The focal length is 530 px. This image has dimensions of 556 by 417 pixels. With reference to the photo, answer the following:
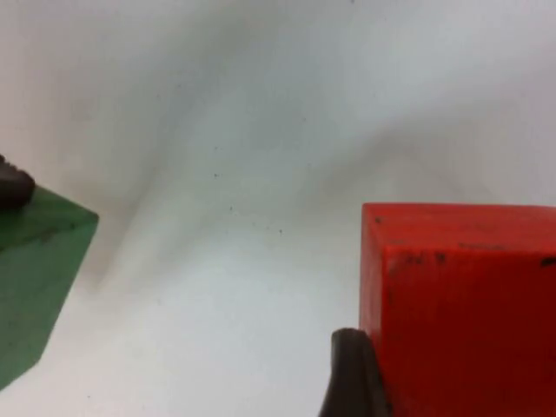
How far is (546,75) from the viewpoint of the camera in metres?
0.174

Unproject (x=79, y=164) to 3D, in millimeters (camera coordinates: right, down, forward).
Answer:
(-70, -21, 188)

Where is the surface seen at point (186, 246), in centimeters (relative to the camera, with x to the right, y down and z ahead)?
(-3.3, 0.8, 19.1)

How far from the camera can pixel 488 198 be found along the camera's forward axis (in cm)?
18.1

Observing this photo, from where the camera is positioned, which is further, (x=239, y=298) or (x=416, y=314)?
(x=239, y=298)

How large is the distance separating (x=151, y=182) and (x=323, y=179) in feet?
0.199

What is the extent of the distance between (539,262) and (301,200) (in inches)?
3.86

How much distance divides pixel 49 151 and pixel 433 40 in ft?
0.446

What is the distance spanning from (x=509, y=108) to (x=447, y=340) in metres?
0.106

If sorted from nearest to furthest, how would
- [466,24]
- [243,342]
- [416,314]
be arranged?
[416,314] → [466,24] → [243,342]

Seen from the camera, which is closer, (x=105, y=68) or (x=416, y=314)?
(x=416, y=314)

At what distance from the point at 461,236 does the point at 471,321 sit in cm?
1.9

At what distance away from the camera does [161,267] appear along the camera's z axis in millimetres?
193

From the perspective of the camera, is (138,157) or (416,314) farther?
(138,157)

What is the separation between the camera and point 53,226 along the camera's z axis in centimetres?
12.7

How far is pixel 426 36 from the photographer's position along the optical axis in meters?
0.174

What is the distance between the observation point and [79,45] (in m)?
0.182

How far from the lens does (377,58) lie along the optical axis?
0.176 meters

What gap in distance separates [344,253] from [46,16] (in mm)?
130

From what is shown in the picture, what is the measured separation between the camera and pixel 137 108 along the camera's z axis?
0.184 meters

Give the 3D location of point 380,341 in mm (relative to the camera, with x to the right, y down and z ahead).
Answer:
(20, 23, 102)

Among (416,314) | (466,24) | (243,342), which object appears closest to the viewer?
(416,314)

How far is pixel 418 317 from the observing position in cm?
10.1
